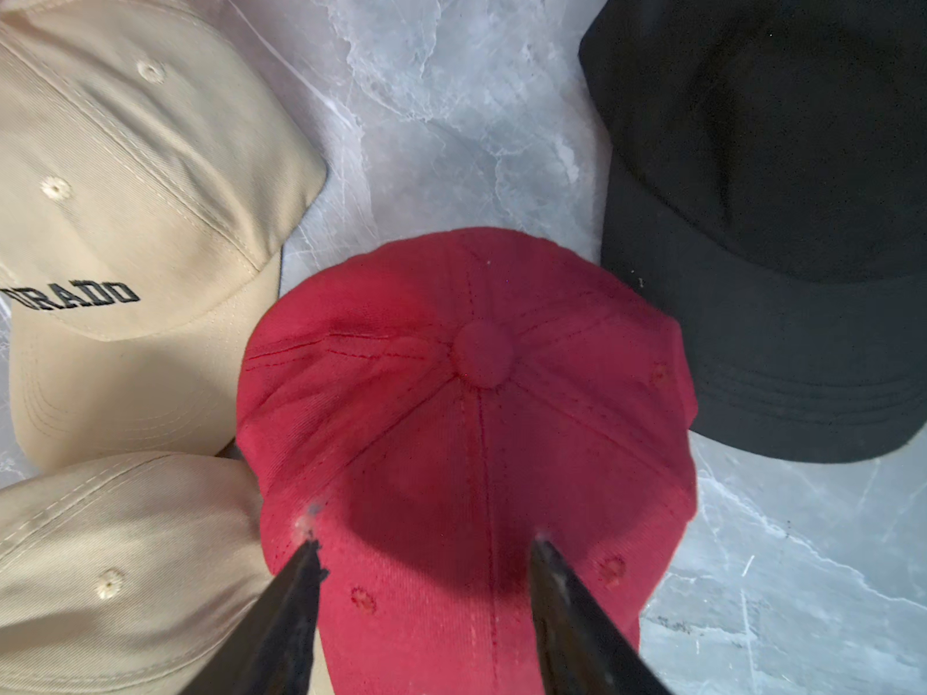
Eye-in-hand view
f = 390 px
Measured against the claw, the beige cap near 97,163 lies left.
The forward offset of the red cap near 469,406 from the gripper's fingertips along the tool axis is 1.0 inches.
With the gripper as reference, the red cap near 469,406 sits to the right.
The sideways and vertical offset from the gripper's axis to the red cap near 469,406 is 0.4 inches to the right and 1.0 inches up.
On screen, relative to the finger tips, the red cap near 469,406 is higher.
